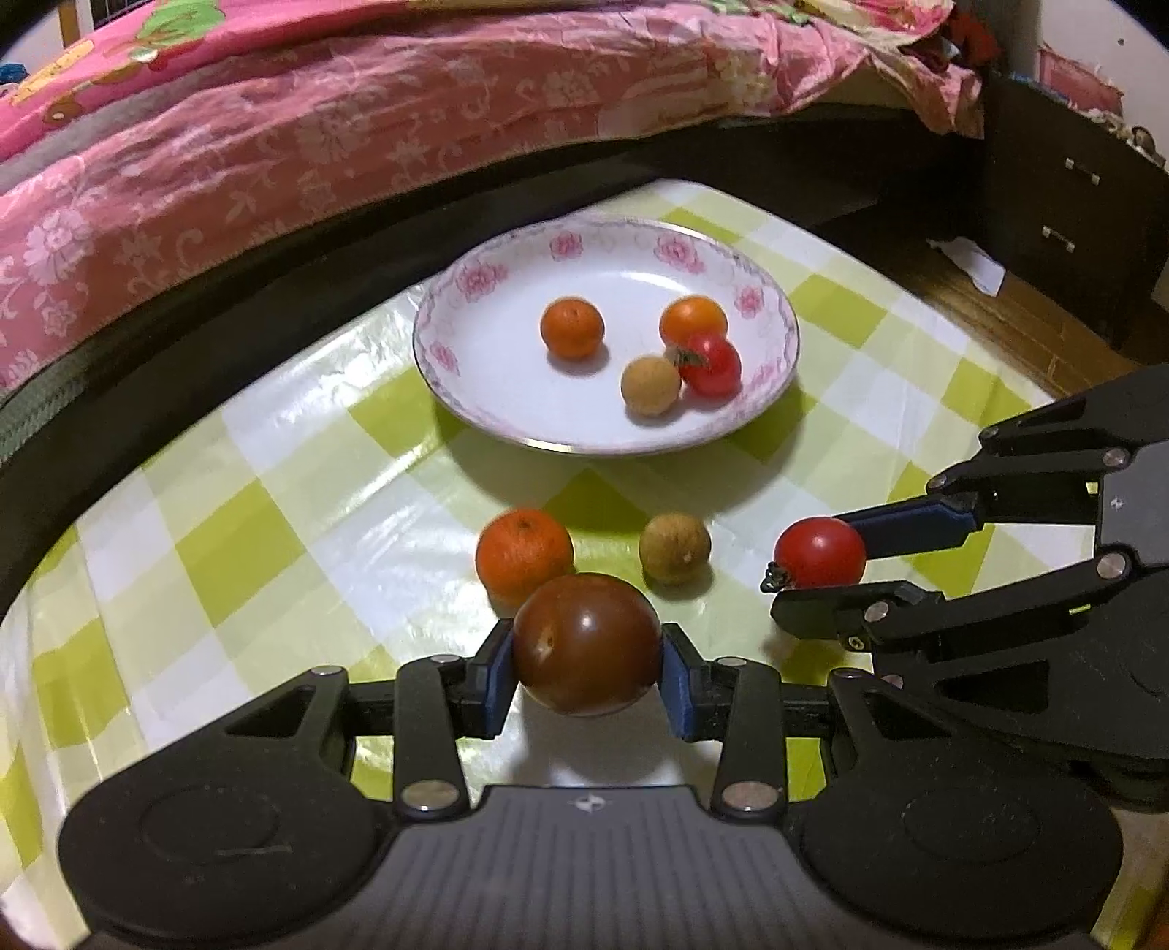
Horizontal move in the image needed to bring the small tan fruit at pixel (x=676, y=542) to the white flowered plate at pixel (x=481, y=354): left.
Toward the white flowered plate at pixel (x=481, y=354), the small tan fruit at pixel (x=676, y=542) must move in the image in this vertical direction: up.
